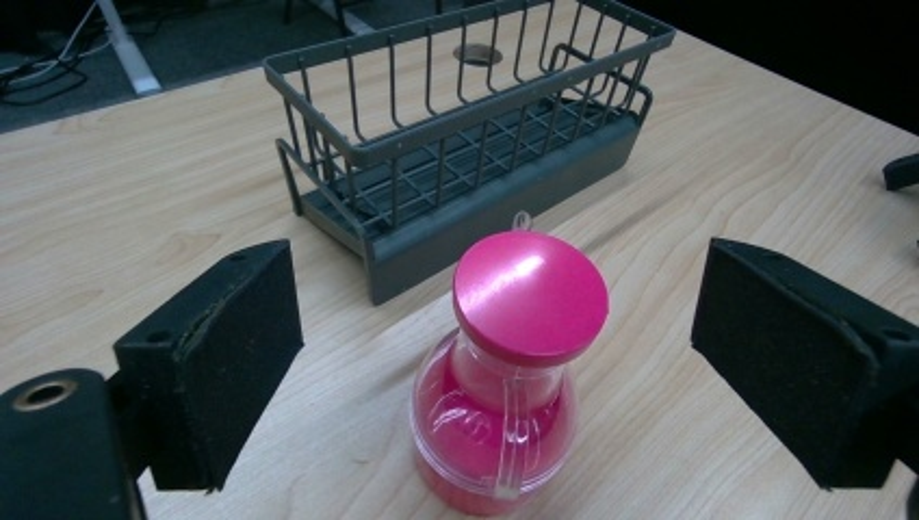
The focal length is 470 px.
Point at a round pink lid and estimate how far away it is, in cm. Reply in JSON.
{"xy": [532, 300], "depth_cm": 12.6}
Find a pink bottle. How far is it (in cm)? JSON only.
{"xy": [493, 399], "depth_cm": 14.5}
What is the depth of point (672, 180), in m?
0.358
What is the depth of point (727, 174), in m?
0.369
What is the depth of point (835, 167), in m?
0.386
